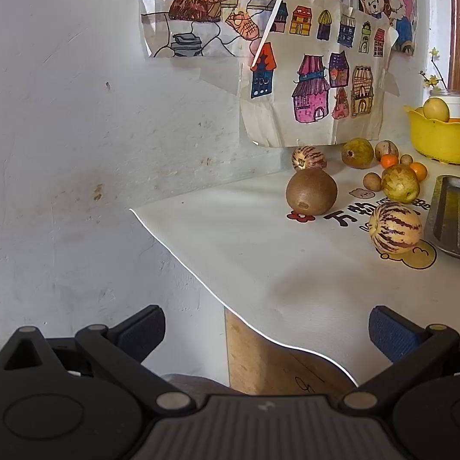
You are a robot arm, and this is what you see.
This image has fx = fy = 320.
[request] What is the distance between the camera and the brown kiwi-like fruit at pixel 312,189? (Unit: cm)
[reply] I'd estimate 35 centimeters.
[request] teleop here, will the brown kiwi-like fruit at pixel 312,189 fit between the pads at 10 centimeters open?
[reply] yes
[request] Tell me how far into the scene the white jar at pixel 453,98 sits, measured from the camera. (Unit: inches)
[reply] The camera is 22 inches from the white jar at pixel 453,98.
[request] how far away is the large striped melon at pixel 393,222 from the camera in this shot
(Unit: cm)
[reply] Close to 27 centimeters.
